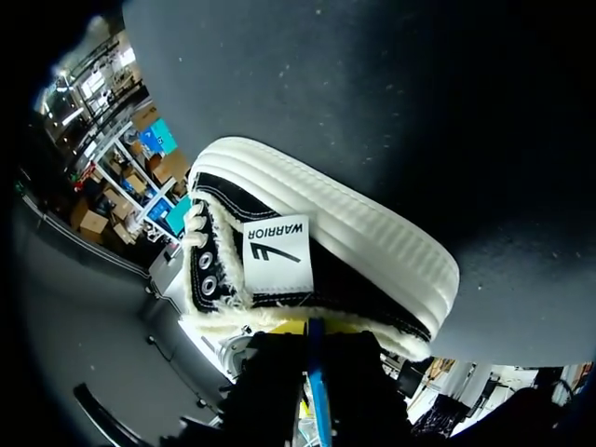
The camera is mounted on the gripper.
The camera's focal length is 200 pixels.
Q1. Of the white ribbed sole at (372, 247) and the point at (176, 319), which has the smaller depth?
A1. the white ribbed sole at (372, 247)

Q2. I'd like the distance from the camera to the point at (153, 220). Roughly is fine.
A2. 218 cm

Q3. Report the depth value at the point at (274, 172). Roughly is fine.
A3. 11 cm

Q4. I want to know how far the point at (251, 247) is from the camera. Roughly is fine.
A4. 9 cm

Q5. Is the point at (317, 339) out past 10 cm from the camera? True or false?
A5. false

